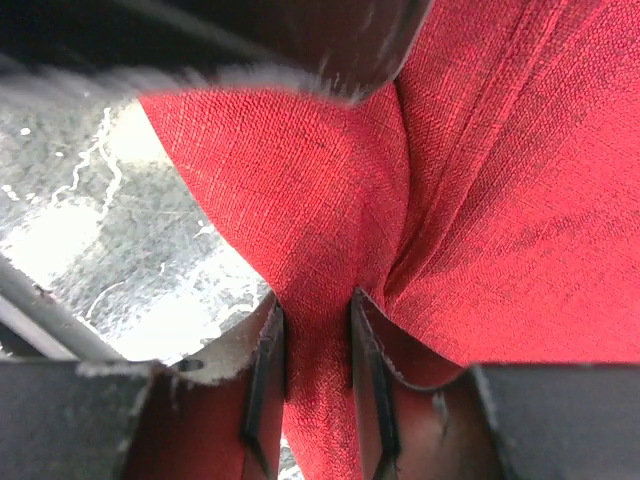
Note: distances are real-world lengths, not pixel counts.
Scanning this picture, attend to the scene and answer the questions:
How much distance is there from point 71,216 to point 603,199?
0.642ft

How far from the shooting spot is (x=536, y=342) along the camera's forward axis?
15.3 centimetres

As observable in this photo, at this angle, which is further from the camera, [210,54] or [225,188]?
[225,188]

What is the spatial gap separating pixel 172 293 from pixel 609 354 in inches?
7.02

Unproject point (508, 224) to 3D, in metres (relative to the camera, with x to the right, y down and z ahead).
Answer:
(0.063, -0.007, 0.134)

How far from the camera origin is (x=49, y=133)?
0.141 m

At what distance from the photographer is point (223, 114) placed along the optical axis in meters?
0.102

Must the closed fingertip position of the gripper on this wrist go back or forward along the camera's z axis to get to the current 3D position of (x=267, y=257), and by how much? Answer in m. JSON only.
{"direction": "back", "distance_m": 0.034}

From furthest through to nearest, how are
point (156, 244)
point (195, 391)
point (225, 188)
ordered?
point (156, 244), point (225, 188), point (195, 391)

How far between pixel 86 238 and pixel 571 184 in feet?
0.593

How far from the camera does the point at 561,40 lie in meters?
0.110

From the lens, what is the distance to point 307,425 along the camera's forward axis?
13.2cm

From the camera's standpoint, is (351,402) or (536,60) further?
(351,402)

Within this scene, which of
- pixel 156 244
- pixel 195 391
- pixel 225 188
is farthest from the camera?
pixel 156 244

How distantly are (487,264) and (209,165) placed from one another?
0.100m

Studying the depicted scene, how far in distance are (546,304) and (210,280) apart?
131mm

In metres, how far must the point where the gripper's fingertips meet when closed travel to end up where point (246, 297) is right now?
0.032

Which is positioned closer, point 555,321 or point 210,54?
point 210,54

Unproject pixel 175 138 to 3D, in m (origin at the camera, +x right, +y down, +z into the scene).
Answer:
(-0.041, -0.029, 0.107)

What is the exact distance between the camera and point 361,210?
0.114m

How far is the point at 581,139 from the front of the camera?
12.4 centimetres

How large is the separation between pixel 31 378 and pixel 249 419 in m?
0.038

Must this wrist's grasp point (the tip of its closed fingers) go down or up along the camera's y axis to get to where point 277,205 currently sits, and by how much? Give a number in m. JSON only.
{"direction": "up", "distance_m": 0.030}

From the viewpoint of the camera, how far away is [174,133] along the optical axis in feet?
0.348

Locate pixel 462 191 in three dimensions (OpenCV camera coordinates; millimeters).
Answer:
(45, -17, 128)

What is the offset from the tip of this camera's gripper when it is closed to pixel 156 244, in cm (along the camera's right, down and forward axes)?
(-6.5, -1.9, 0.5)

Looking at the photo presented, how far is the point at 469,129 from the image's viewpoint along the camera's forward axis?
120 mm
